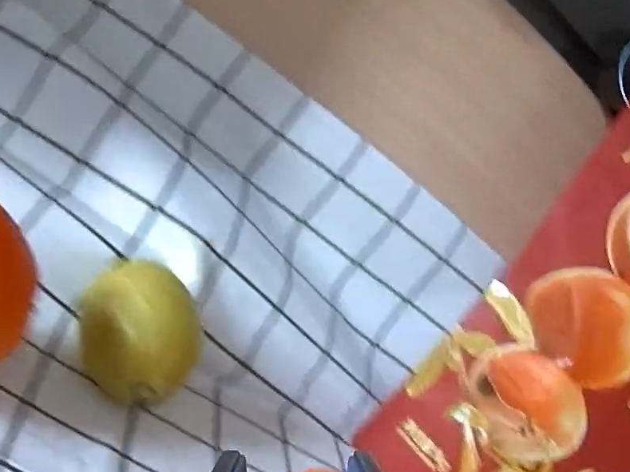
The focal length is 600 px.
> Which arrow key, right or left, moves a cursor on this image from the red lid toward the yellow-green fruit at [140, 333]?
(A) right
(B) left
(B) left
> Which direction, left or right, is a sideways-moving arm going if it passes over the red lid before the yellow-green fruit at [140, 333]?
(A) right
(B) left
(B) left
